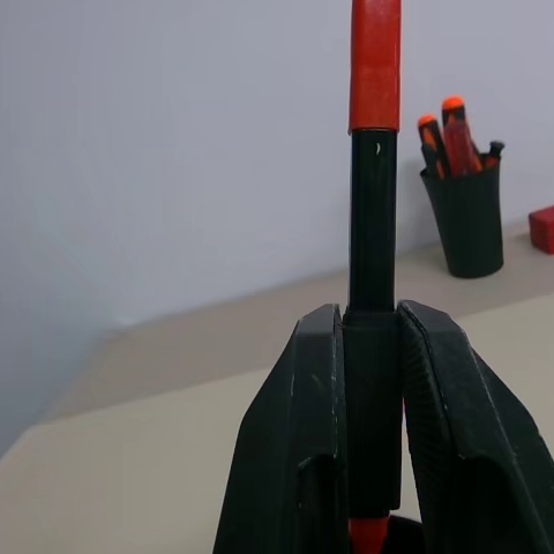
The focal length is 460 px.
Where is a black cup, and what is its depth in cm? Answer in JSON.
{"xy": [470, 216], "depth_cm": 46.2}
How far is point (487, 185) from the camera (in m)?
0.452
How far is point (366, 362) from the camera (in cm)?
9.3
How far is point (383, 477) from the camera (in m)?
0.095
